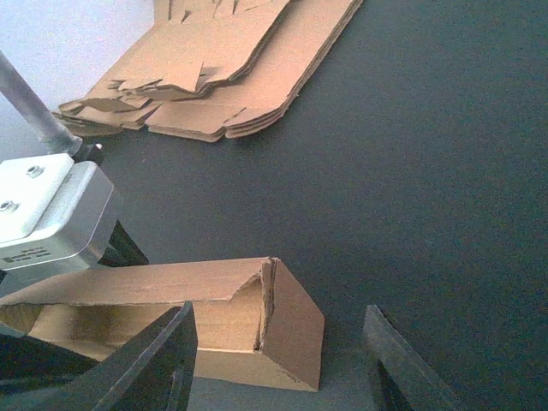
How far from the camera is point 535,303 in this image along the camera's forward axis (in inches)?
7.73

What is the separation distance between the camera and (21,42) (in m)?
0.620

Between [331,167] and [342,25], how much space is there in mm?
250

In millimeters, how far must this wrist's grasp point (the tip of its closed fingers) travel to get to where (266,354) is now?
74

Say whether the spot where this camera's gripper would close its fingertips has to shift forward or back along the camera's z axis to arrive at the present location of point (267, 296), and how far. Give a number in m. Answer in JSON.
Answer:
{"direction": "forward", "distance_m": 0.069}

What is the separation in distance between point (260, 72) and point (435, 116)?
24.7 cm

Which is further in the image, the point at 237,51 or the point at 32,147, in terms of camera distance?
the point at 32,147

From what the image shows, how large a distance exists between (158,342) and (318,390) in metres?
0.180

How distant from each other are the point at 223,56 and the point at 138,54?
10.12 inches

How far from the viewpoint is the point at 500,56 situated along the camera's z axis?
32.1 cm

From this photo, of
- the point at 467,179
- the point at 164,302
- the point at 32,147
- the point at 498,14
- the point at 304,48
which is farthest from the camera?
the point at 32,147

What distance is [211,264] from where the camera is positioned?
0.186m

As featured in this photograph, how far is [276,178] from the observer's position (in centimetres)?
34.5

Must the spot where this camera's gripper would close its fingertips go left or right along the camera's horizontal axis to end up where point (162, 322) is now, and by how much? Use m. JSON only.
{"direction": "left", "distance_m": 0.028}

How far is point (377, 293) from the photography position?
238 mm

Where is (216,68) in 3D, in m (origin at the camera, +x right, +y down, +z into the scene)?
(-0.081, -0.205, 0.495)

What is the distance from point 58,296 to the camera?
0.191 metres

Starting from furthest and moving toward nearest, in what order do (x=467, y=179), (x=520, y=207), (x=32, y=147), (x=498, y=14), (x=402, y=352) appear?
(x=32, y=147)
(x=498, y=14)
(x=467, y=179)
(x=520, y=207)
(x=402, y=352)

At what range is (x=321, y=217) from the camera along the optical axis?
0.295 metres

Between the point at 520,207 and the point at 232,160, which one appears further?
the point at 232,160

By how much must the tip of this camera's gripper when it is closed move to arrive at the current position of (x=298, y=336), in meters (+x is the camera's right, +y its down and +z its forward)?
(0.013, 0.042, 0.099)

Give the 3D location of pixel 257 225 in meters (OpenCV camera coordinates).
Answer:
(-0.013, 0.018, 0.320)

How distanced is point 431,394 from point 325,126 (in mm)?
330

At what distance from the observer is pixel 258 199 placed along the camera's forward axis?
339 mm

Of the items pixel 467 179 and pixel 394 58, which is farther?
pixel 394 58

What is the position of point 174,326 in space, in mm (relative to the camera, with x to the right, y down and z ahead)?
(-23, 28, 79)

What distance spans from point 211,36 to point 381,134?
401 mm
